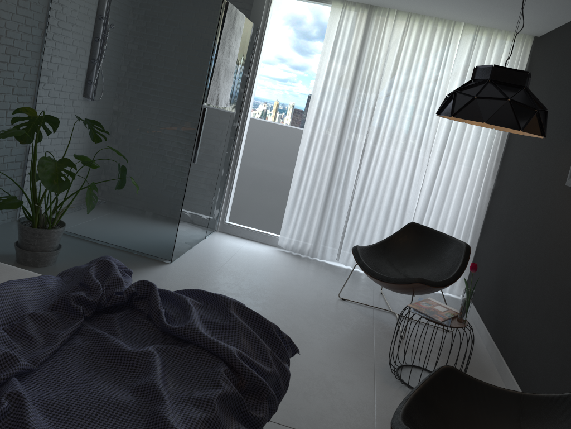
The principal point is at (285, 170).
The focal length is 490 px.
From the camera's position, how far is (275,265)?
4484mm

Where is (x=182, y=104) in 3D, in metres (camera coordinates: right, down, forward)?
(-0.80, -0.51, 3.81)

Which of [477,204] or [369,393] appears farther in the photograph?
[477,204]

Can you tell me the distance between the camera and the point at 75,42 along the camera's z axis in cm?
391

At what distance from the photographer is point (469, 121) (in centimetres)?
305

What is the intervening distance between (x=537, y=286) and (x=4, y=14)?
402cm

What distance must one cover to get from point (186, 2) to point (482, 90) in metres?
2.27

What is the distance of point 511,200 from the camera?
396cm

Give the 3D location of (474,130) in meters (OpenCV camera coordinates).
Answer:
(1.75, -0.37, 4.57)

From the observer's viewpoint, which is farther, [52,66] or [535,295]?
[52,66]

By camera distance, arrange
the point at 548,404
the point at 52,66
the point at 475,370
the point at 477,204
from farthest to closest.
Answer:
the point at 477,204 → the point at 52,66 → the point at 475,370 → the point at 548,404

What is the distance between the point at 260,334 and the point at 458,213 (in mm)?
3188

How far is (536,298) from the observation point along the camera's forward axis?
3.04 meters

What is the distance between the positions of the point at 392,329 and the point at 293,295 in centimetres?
79

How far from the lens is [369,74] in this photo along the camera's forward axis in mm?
4597

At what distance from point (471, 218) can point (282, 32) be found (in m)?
2.54

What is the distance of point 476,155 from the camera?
459 cm

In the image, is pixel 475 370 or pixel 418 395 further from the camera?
pixel 475 370

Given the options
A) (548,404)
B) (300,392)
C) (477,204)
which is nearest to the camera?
(548,404)

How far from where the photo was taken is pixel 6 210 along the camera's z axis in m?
4.01

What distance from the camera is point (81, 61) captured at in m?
3.92

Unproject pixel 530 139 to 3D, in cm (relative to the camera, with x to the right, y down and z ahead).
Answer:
(192, -24, 387)

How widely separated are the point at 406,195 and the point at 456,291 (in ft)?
3.42
